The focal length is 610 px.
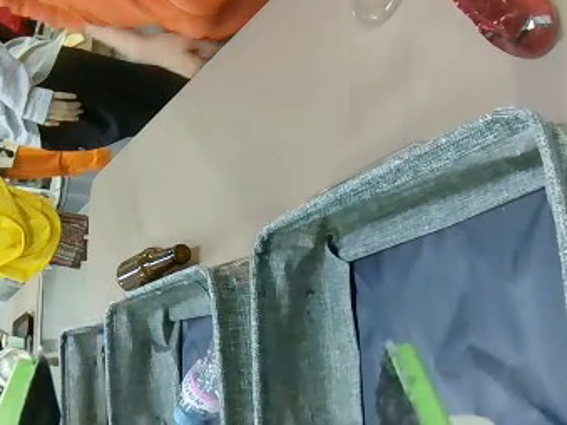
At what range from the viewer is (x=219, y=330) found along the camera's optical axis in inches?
20.93

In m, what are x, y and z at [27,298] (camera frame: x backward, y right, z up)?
(-2.404, -1.082, -0.373)

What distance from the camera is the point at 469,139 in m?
0.341

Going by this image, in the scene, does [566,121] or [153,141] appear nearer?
[566,121]

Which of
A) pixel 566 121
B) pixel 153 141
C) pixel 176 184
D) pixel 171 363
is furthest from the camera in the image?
pixel 153 141

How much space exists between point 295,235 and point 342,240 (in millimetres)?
43

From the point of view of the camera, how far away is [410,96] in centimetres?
49.1

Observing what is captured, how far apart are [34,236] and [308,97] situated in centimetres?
222.4

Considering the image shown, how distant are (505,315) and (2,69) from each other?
121.1cm

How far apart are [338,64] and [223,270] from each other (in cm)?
22.6

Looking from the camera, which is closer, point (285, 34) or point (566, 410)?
point (566, 410)

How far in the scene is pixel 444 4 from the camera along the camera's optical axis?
18.30 inches

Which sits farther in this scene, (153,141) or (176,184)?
(153,141)

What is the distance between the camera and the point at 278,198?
2.103 feet

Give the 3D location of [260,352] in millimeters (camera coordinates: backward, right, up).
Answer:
(-484, -18, -113)

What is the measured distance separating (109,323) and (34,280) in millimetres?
1928

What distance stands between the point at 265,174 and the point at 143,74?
0.938 metres

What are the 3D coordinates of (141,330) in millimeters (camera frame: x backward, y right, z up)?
(-778, -186, -157)

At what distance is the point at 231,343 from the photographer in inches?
21.07

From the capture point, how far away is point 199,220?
31.35 inches

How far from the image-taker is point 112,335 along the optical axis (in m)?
0.752

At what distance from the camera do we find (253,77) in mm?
719

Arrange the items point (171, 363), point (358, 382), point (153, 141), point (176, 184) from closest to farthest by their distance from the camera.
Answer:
1. point (358, 382)
2. point (171, 363)
3. point (176, 184)
4. point (153, 141)
